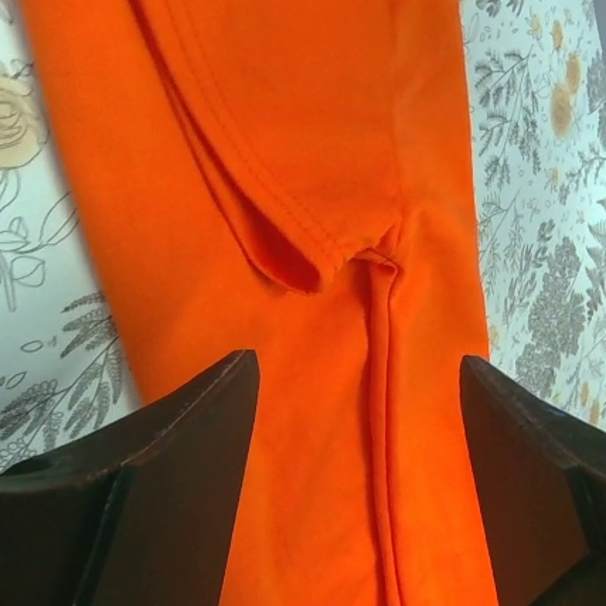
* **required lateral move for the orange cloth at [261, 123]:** left
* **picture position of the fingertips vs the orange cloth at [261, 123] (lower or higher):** lower
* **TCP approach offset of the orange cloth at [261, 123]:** 96 millimetres
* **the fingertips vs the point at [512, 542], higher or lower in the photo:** higher
